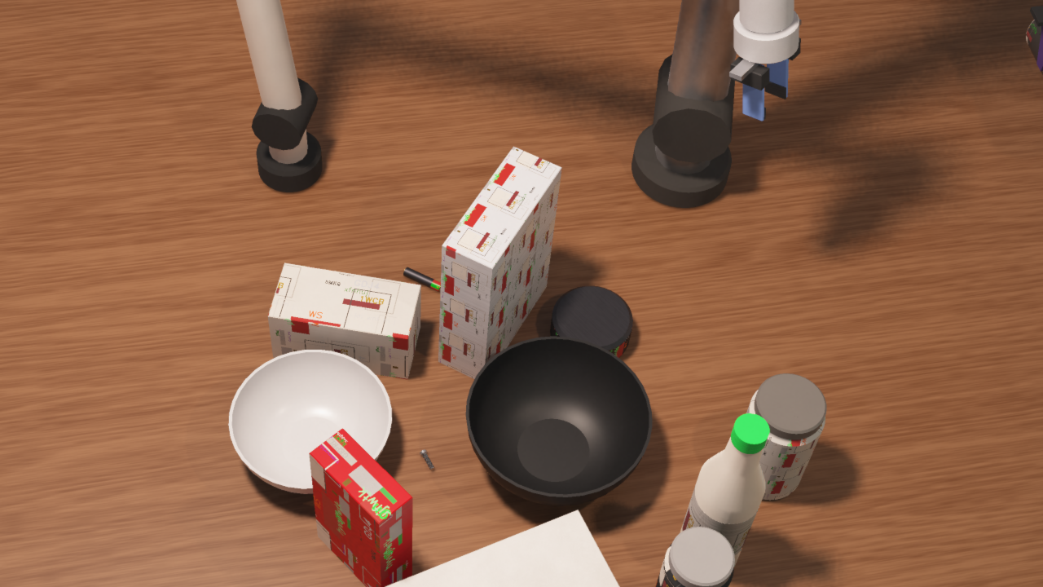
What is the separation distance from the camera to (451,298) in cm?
144.3

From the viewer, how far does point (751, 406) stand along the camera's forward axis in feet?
4.604

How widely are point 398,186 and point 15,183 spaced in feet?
1.390

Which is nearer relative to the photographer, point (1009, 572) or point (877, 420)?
point (1009, 572)

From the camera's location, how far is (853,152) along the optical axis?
175.5 centimetres

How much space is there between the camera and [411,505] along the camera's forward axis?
1281 millimetres

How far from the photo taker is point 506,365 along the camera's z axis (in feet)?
4.871

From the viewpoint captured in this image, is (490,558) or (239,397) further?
(239,397)

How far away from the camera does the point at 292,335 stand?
1.496 m

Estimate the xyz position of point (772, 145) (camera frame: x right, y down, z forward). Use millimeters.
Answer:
(296, -175, 1753)

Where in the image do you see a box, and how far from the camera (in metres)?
(362, 512), 1.271 metres

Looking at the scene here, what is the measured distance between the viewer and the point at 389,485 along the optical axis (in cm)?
127.6

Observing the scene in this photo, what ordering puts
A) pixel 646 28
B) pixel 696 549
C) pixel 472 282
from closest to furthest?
pixel 696 549 < pixel 472 282 < pixel 646 28

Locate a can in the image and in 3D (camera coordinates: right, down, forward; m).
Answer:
(593,318), at (0.075, 0.026, 1.547)

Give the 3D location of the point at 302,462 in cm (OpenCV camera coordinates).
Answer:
(-21.5, 16.6, 146.1)

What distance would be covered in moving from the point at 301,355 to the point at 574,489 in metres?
0.302

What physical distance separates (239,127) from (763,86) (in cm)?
65.1

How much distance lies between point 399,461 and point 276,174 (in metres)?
0.373

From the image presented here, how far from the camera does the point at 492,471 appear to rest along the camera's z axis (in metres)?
1.394
